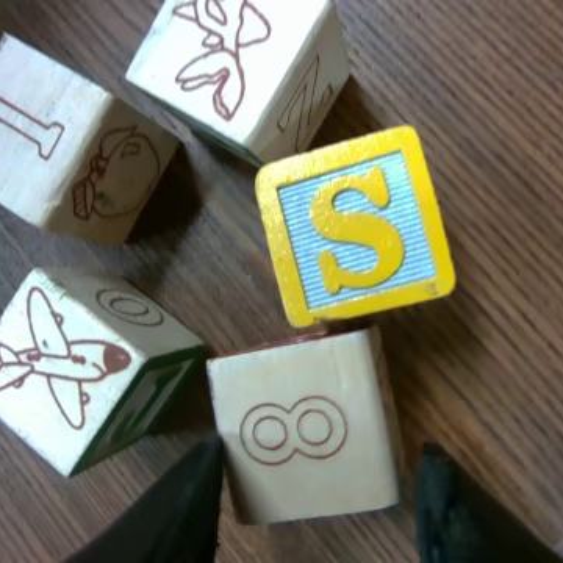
From the camera's view, a person staring at the plane cube at (85, 365) hears 'look at the yellow-topped cube at (346, 196)'. Which way do they turn, right or left? Return JSON.
Answer: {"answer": "right"}
To have a horizontal scan of the image reach the plane cube at (85, 365) before the yellow-topped cube at (346, 196), should it begin at the left or right edge? Return JSON.
Answer: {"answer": "left"}
